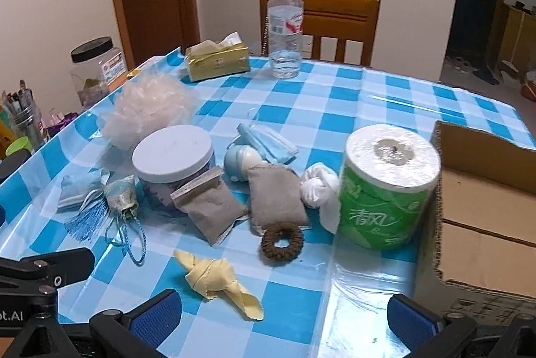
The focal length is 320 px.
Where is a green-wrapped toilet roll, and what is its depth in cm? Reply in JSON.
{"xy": [387, 192], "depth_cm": 27.2}
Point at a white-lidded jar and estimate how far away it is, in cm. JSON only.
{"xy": [173, 160], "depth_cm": 33.0}
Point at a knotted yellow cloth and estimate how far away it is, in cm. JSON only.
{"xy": [215, 276], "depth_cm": 29.0}
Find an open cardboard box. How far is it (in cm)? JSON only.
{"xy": [511, 226], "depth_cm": 33.7}
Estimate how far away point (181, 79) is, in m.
0.63
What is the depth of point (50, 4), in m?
0.79
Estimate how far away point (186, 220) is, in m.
0.36
